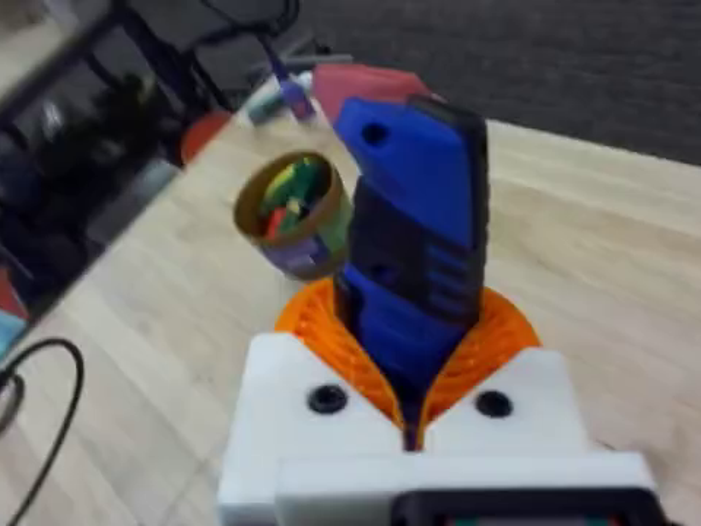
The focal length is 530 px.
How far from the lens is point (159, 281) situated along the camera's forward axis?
0.810 meters

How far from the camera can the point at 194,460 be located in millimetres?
606

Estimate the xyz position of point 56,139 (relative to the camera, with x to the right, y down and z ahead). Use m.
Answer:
(-1.280, -0.542, 2.449)

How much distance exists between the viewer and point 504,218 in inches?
24.49

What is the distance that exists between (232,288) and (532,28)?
1.907 m

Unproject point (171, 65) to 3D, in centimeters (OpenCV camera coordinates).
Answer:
(-72.4, -80.8, 223.5)

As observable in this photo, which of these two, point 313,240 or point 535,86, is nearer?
point 313,240

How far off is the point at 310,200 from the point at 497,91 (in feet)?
5.184

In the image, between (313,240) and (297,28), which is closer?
(313,240)

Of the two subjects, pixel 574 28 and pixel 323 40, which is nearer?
pixel 574 28

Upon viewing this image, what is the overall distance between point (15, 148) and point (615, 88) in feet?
10.236

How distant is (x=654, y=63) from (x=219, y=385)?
1.808 m

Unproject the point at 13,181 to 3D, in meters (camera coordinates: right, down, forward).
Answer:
(-1.728, -0.421, 2.912)

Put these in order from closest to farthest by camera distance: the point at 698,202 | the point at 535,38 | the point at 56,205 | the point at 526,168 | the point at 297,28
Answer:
the point at 698,202 → the point at 526,168 → the point at 535,38 → the point at 56,205 → the point at 297,28

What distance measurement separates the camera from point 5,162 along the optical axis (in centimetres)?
310.2

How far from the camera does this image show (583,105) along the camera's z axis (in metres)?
1.773

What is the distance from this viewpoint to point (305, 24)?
9.497ft

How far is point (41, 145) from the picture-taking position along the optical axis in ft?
7.999

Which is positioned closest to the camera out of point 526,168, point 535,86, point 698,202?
point 698,202

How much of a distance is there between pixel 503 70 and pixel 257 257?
1.650 m

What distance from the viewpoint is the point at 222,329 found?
27.64 inches

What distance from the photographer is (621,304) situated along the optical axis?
504 millimetres

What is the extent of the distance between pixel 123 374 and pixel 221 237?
0.228 meters
